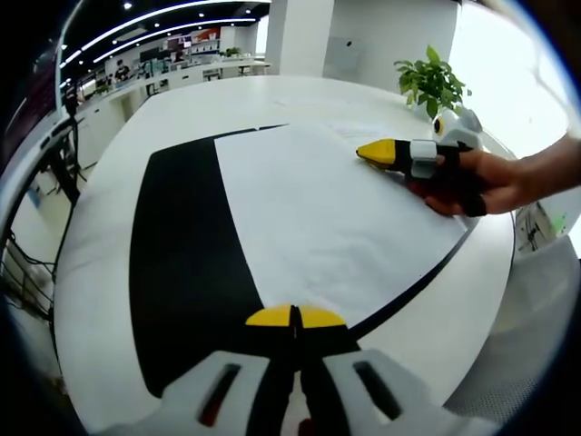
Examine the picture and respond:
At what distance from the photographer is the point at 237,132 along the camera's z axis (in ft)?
0.944

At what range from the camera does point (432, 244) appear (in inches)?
6.34

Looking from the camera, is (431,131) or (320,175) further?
(431,131)

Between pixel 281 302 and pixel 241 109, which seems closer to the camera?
pixel 281 302

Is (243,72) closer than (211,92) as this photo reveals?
No

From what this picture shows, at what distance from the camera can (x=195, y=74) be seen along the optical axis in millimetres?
1435

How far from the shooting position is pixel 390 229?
6.74 inches

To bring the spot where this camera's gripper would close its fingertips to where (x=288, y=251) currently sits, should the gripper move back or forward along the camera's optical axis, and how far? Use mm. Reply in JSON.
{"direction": "forward", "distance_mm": 36}

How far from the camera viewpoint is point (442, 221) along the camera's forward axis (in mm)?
184

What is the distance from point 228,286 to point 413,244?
17.0 cm

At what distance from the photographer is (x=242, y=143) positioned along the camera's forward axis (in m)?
0.258

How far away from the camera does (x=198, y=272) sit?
0.132 metres

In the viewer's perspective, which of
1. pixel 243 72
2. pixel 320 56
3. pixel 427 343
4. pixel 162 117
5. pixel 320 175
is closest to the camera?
pixel 427 343

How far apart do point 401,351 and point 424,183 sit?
0.186 meters

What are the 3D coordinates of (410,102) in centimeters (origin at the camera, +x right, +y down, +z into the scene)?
(62.7, -61.6, 73.5)

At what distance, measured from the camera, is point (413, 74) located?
54.9cm

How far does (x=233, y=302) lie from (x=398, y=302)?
0.423 ft

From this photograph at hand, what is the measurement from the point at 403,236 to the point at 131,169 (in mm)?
374

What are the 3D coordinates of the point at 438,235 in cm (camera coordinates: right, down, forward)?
(16.3, 2.0, 16.9)

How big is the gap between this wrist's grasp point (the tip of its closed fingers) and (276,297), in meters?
0.018

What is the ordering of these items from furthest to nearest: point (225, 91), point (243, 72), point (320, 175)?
point (243, 72)
point (225, 91)
point (320, 175)

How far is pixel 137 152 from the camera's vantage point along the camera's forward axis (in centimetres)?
24.3

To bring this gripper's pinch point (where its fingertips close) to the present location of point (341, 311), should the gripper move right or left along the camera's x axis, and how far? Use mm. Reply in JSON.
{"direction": "right", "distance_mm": 31}

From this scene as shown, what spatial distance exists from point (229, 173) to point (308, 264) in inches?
5.47

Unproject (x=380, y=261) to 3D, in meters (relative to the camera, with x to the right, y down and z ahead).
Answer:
(0.075, 0.037, 0.149)

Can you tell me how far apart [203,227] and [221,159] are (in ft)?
0.364

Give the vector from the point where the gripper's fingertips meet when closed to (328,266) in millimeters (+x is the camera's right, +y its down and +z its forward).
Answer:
(24, -21, 29)
